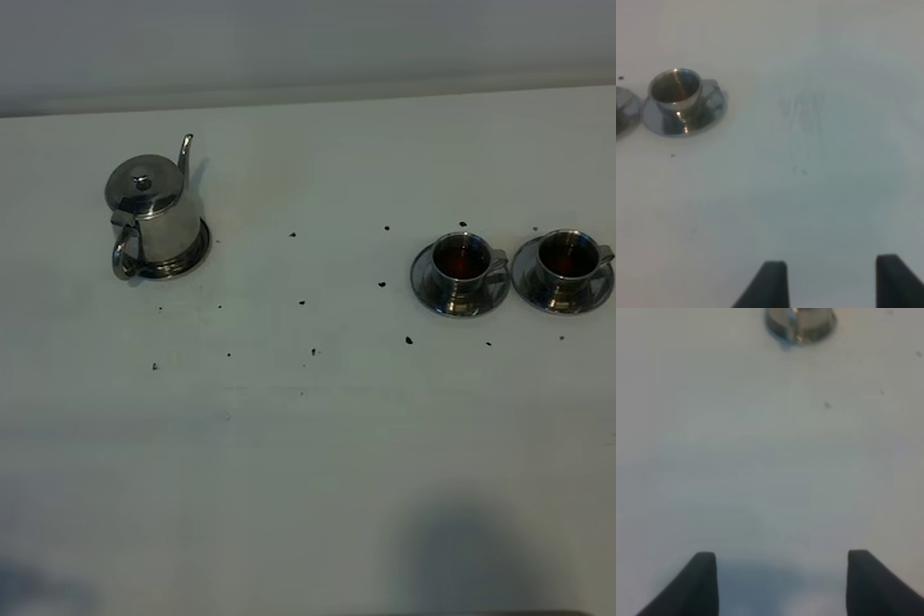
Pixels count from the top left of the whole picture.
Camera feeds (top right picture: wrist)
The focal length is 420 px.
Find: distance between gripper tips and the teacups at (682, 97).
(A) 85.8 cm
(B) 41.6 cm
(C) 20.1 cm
(B)
